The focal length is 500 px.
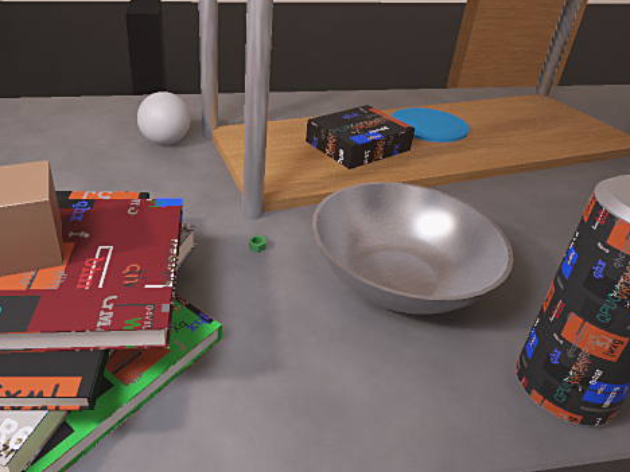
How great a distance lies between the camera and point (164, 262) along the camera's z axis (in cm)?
29.3

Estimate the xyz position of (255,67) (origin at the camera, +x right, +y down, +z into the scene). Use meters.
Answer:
(-0.045, -0.123, 0.353)

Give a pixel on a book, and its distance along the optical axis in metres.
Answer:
(12, 311), 0.250 metres

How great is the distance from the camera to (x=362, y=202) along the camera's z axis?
41.7cm

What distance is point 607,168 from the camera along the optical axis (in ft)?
1.893

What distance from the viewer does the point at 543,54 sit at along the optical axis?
248.0cm

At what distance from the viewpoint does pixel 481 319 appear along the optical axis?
1.208 ft

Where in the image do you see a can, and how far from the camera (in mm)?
(618,295), 255 mm

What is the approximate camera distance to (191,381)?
298 mm

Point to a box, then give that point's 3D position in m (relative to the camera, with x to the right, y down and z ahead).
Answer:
(358, 136), at (0.041, -0.100, 0.501)

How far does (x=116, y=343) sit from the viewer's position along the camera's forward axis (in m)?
0.257

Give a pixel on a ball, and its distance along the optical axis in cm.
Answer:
(163, 117), 49.2 cm

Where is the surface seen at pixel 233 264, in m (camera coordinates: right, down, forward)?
(-0.064, 0.021, 0.385)

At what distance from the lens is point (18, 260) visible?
0.266 meters
